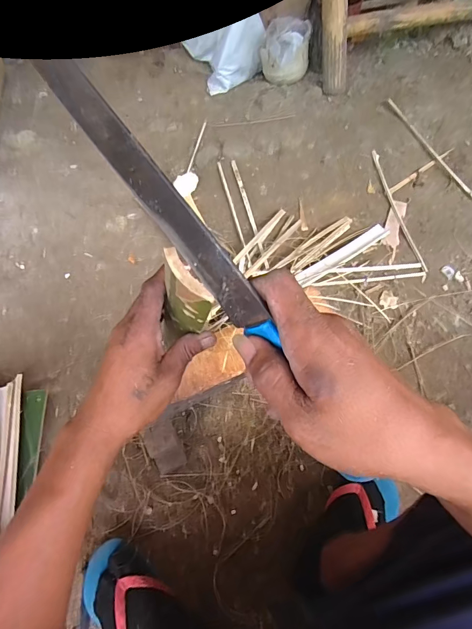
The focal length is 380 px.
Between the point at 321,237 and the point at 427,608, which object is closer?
the point at 427,608

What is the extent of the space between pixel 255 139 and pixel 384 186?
17.38 inches

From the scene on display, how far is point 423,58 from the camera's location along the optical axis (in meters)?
1.520

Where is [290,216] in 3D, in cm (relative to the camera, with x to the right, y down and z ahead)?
(15.8, -28.4, 110.8)

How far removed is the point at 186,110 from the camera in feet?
4.514

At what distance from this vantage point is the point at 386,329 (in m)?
0.911

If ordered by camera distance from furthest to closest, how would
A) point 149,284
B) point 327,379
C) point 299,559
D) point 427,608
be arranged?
point 299,559 > point 427,608 > point 149,284 > point 327,379

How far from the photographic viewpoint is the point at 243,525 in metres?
0.670

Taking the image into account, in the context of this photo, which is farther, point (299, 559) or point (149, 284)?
point (299, 559)

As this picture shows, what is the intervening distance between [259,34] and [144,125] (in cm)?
50.9

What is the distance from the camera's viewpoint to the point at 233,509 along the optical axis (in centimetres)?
68.2

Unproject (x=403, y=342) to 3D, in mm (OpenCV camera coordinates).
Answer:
(393, 65, 897)

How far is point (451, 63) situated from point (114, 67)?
1314 mm

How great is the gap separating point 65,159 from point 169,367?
44.24 inches

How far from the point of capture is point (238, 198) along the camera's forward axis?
1.139m

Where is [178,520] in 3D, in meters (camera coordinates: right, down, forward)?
(-0.100, 0.358, 0.667)

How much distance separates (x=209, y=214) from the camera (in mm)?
1089

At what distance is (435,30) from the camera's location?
1614mm

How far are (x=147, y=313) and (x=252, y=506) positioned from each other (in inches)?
20.64

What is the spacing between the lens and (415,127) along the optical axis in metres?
1.294

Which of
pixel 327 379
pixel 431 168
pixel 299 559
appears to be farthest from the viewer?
pixel 431 168

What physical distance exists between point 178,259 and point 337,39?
4.676 ft
